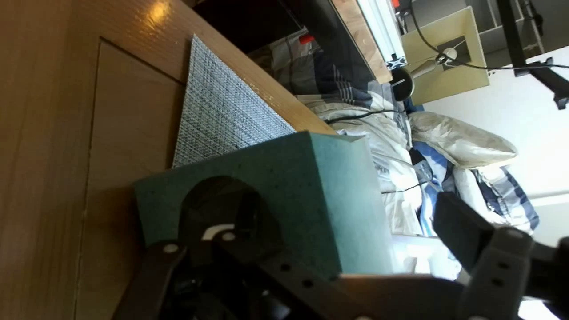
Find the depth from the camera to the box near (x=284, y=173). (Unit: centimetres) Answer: 14.9 centimetres
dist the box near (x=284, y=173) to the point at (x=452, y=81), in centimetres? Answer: 151.4 centimetres
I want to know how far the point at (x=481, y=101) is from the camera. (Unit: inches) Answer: 76.9 inches
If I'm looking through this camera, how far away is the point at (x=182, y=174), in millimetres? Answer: 173 millimetres
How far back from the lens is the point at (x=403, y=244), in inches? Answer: 20.3 inches
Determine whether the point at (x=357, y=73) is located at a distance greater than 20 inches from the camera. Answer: Yes
